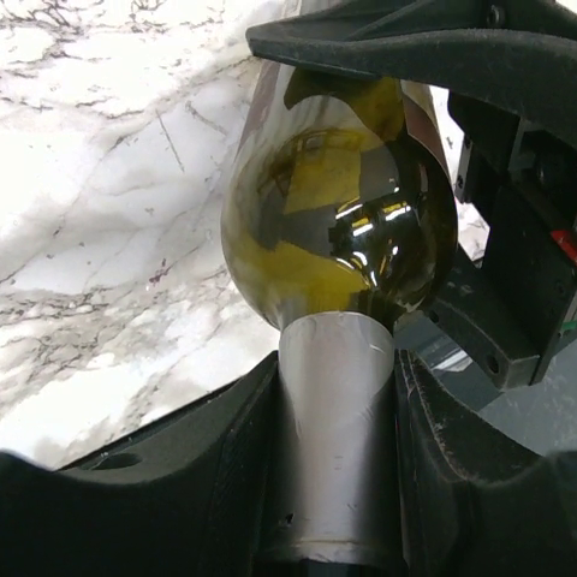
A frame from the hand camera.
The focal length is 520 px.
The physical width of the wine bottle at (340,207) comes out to seven centimetres.
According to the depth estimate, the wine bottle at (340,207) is fourteen centimetres from the camera.
